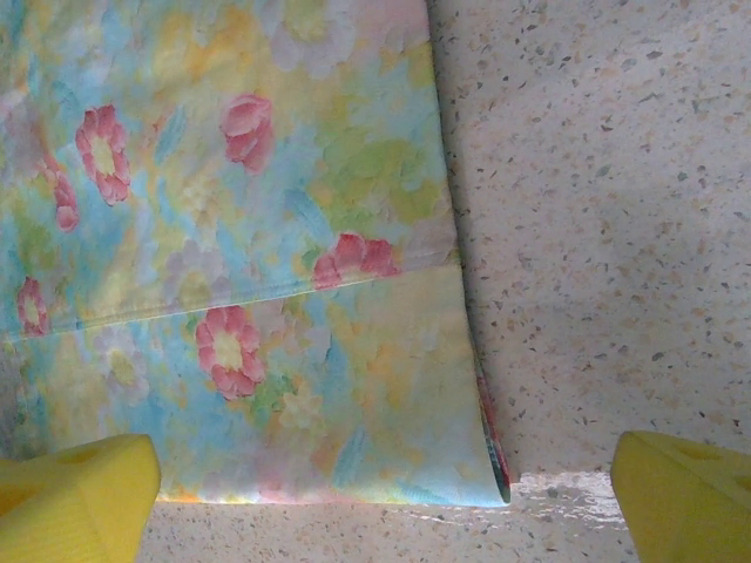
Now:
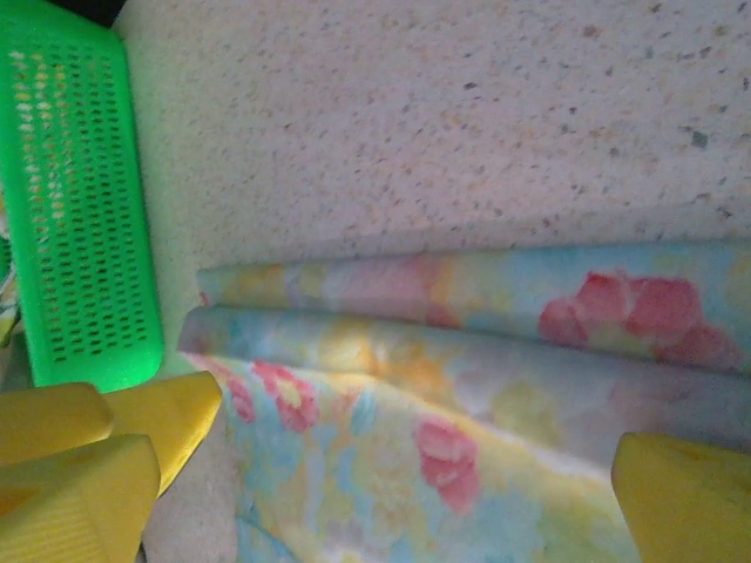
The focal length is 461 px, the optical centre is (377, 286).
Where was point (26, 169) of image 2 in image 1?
out of view
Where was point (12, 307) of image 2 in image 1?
out of view
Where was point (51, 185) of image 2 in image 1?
out of view
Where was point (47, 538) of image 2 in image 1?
on the gripper
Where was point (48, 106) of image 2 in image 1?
out of view
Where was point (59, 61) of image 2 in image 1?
out of view
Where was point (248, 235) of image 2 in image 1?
out of view
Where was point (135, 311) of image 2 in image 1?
out of view
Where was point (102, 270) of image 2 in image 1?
out of view
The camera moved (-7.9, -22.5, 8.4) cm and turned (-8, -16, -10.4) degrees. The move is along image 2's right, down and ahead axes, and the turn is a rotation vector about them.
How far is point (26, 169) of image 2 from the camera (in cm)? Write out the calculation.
In image 1: out of view, so can't triangulate
Depth ≈ 31.5 cm
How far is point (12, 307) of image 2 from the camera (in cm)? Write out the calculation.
In image 1: out of view, so can't triangulate
Depth ≈ 32.8 cm
